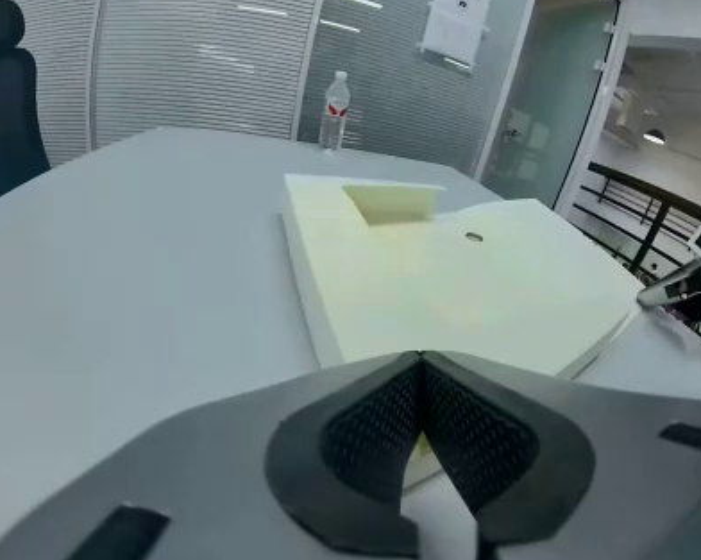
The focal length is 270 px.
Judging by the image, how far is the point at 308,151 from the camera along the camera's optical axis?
690mm

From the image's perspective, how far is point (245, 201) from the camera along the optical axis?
372 millimetres

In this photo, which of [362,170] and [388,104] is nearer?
[362,170]

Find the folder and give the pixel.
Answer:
(444, 281)

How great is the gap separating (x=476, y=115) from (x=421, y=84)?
0.386m

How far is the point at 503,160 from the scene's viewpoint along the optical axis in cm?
149.8

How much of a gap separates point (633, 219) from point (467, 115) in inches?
69.41

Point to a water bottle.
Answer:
(333,111)

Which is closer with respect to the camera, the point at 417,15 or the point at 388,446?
the point at 388,446

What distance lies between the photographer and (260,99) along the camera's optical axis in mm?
1057

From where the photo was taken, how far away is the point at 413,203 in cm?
37.1

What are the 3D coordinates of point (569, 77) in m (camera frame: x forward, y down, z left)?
(1.104, -1.370, -1.461)

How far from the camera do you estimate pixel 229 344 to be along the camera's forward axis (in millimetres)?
186

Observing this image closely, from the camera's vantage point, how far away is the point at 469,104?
1.160 meters

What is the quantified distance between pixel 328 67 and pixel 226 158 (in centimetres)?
86.5

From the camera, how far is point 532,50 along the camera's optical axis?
3.328ft

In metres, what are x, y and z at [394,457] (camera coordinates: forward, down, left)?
(0.095, 0.067, -0.013)

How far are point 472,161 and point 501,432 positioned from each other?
65.33 inches

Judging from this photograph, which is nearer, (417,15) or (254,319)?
(254,319)
